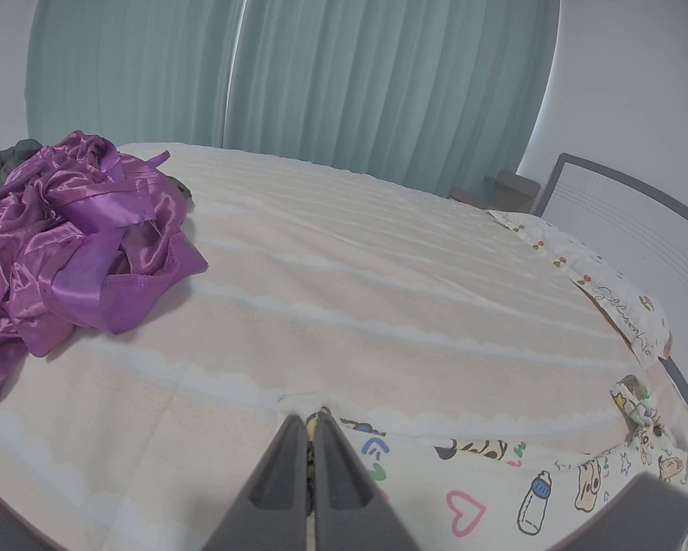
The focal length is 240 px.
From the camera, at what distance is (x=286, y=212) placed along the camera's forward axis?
340 millimetres

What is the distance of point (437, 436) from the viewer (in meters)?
0.12

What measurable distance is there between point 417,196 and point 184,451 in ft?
2.87

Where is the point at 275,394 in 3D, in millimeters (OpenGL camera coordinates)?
(-35, -63, -115)

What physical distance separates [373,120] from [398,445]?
131.1 cm

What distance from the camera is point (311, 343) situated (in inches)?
6.03

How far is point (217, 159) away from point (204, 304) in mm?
655

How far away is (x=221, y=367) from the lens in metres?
0.12

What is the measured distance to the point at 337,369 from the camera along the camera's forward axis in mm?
141

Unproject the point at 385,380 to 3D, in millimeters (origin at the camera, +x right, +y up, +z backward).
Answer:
(27, -65, -144)

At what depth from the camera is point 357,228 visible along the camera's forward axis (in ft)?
1.18

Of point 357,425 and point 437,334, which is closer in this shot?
point 357,425

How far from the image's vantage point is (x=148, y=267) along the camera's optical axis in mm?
138

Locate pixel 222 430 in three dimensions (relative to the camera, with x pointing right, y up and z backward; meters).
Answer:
(-0.055, -0.072, -0.090)

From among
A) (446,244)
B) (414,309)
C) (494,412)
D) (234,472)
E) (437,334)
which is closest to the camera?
(234,472)

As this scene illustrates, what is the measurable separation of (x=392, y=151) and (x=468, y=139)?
482 millimetres

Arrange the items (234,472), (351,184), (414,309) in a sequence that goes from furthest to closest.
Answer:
(351,184)
(414,309)
(234,472)

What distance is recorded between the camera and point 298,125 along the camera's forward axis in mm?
1057

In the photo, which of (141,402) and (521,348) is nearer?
(141,402)

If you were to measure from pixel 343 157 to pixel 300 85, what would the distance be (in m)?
0.41

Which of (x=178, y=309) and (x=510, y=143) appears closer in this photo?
(x=178, y=309)

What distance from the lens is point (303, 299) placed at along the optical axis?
7.40 inches

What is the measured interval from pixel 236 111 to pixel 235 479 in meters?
1.34
